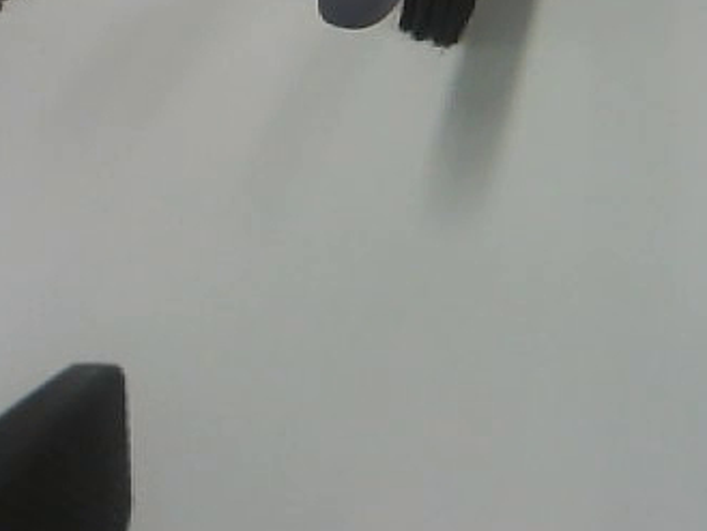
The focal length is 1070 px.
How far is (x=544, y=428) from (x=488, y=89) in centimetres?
18.4

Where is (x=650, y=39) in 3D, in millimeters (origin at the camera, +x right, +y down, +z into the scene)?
(153, -116, 538)

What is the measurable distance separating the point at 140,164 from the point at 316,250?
0.321 feet

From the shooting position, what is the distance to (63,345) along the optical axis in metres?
0.453

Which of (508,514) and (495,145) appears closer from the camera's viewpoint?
(508,514)

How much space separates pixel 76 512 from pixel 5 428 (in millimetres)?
11

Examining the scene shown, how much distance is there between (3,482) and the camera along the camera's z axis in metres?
0.096

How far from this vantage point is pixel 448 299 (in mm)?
453

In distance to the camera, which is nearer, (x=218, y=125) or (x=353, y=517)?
(x=353, y=517)

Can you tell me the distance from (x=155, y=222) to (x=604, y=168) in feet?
0.671

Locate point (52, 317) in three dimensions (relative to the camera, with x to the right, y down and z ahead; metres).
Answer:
(-0.122, 0.020, 0.461)

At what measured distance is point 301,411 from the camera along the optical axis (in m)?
0.428

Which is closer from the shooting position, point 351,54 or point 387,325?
point 387,325

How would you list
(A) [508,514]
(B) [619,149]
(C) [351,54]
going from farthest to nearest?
(C) [351,54] → (B) [619,149] → (A) [508,514]

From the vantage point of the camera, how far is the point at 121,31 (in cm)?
56.2

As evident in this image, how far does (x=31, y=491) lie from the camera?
100 millimetres

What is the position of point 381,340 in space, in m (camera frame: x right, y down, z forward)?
(0.012, 0.030, 0.444)

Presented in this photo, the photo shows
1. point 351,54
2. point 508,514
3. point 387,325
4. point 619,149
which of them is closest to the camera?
point 508,514

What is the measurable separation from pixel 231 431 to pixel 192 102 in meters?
0.179

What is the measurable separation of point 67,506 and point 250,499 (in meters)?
0.310

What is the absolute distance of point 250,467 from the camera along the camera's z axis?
418 mm

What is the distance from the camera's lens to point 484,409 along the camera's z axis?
423 millimetres

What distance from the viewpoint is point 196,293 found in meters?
0.463
